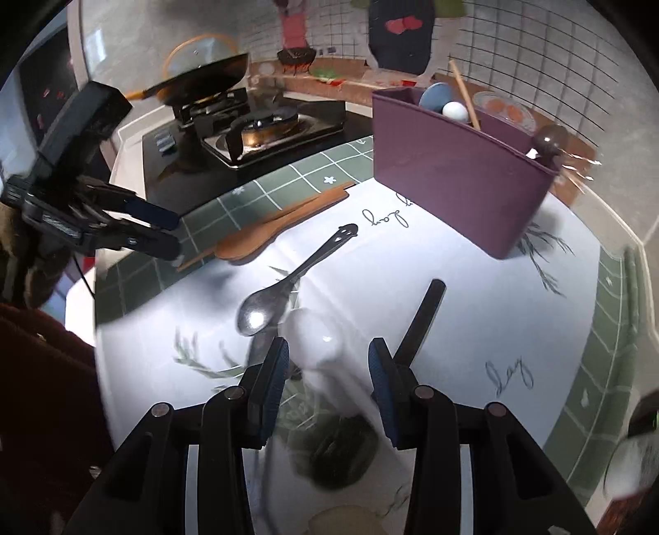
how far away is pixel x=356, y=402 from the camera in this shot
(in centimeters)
I'd estimate 13.9 cm.

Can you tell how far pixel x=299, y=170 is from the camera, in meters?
It's 0.285 m away.

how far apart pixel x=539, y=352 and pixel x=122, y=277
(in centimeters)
39.7 cm or so.

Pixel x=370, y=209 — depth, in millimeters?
I'd estimate 245 mm.

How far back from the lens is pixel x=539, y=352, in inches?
Around 5.6 in.

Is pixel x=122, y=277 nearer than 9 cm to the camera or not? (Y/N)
N

